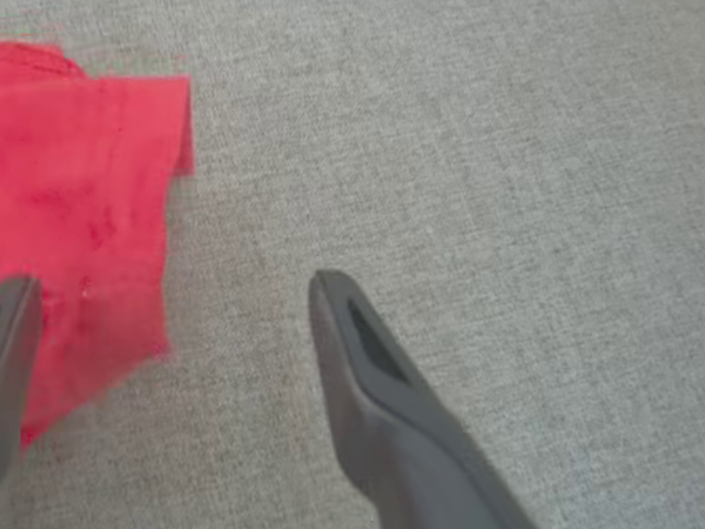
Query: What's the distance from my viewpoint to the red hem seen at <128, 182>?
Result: 0.137 m
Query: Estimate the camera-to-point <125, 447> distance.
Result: 0.146 m
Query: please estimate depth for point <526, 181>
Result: 0.203 m
